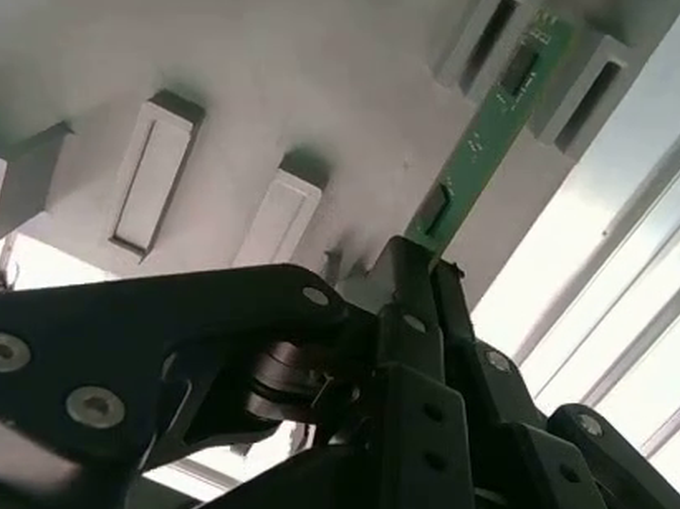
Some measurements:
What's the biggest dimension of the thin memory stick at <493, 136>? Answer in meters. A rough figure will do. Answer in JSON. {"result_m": 0.06}
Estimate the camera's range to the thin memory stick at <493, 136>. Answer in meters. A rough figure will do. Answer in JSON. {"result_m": 0.16}
